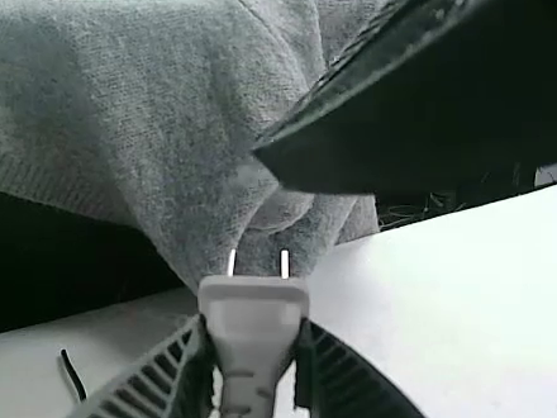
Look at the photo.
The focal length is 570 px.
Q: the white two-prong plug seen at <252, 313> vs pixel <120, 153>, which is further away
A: pixel <120, 153>
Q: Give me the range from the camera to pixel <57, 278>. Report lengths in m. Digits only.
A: 0.435
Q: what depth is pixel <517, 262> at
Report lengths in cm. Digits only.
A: 46.0
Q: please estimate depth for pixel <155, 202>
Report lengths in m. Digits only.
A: 0.370
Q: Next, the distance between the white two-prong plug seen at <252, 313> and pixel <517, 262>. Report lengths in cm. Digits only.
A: 38.8
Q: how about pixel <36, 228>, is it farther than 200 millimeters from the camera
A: yes
